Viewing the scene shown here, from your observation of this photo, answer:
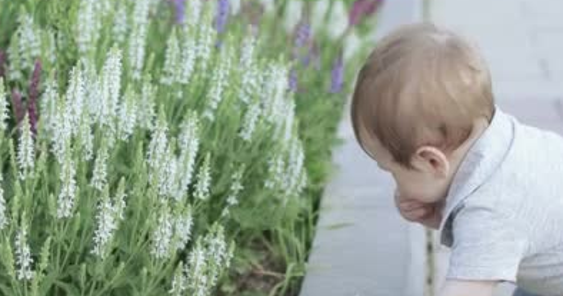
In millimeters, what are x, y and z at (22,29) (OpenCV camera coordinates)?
(-716, -327, 3796)

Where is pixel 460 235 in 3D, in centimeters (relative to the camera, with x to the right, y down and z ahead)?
(37, 18, 285)

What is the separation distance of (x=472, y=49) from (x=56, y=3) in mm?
1366

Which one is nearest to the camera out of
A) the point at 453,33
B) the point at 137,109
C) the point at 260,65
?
the point at 453,33

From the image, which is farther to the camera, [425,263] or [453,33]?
[425,263]

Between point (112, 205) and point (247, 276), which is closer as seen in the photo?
point (112, 205)

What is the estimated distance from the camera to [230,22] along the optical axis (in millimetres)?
4822

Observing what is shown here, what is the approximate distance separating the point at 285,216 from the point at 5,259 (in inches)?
48.3

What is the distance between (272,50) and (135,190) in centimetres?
173

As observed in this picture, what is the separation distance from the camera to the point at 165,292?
10.5ft

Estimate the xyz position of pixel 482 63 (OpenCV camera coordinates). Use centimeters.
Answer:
(42, -17, 282)

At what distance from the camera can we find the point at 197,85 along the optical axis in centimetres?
385

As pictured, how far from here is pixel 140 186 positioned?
3.09 meters

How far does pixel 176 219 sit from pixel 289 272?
0.72 m

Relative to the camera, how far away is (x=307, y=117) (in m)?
4.42

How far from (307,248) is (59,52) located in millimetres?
910

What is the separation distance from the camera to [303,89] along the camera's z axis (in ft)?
15.1

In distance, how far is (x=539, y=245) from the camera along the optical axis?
2912mm

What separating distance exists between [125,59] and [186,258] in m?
0.67

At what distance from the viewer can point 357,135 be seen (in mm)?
2951

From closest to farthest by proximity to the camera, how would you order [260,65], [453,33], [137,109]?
[453,33] < [137,109] < [260,65]

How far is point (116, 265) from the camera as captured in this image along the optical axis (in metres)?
3.26

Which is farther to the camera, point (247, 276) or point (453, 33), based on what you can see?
point (247, 276)
